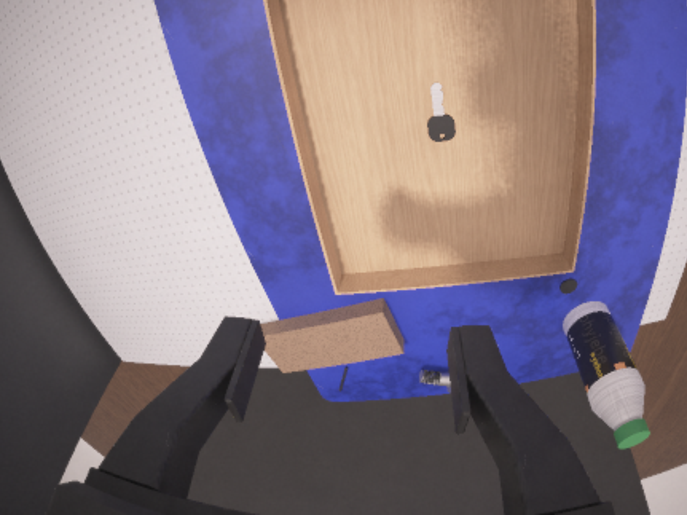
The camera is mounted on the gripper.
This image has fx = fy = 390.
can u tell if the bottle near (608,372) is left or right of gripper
The answer is right.
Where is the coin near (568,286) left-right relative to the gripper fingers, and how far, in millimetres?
Probably 178 millimetres right.
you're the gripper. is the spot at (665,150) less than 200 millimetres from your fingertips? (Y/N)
N.
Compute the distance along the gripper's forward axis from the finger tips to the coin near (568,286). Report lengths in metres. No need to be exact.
Approx. 0.18 metres.
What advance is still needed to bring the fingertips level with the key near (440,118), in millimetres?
Something like 182 millimetres.
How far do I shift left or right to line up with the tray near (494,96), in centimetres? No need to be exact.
Probably 8 centimetres right.
